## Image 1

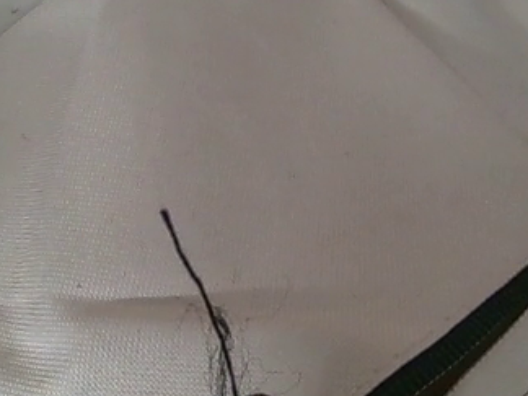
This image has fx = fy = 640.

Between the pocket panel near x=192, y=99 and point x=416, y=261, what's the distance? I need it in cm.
Somewhere around 8.8 centimetres.
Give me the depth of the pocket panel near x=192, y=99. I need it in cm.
I'd estimate 21.2 centimetres.
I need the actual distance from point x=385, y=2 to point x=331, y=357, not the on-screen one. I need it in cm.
Looks like 11.9 centimetres.
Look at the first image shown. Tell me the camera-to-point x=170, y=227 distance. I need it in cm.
Estimated at 19.6 centimetres.
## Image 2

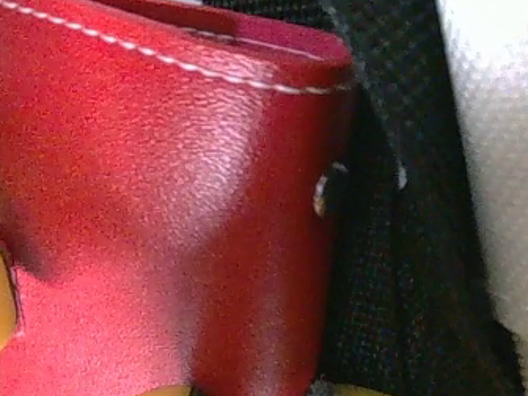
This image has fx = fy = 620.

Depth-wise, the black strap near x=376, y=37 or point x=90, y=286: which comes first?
The black strap near x=376, y=37, it seems.
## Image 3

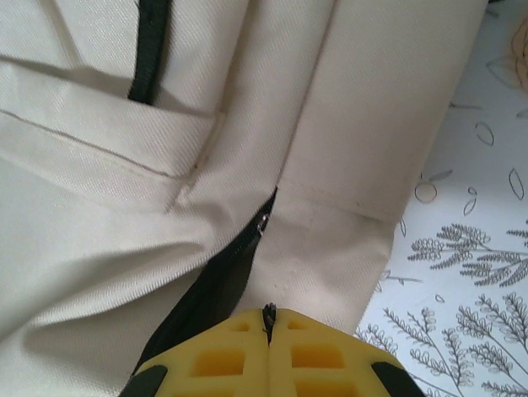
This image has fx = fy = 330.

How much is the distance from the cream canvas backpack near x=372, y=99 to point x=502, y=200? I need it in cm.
About 7.7 centimetres apart.
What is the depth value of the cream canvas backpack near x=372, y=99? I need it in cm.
11.4 centimetres from the camera.
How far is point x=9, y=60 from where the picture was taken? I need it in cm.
About 12.7 centimetres from the camera.
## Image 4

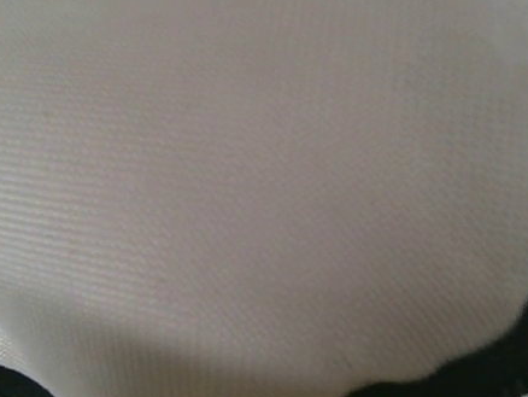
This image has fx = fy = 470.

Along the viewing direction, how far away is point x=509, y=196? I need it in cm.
Maybe 5.1 centimetres.
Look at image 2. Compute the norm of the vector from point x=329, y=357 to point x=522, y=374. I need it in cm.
Around 2.7 centimetres.
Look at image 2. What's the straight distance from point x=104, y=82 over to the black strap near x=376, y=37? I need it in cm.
It comes to 3.5 centimetres.
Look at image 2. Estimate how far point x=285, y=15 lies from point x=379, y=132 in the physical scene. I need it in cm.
Approximately 1.9 centimetres.
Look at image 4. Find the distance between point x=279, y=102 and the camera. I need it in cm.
Roughly 5.3 centimetres.
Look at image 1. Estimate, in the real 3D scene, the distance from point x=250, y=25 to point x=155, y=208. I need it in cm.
Roughly 7.3 centimetres.
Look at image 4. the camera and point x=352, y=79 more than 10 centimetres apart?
Nope.
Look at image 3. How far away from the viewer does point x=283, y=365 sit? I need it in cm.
About 6.3 centimetres.
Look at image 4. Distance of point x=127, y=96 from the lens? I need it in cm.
Looks like 5.4 centimetres.
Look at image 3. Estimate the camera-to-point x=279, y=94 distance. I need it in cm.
11.3 centimetres or so.
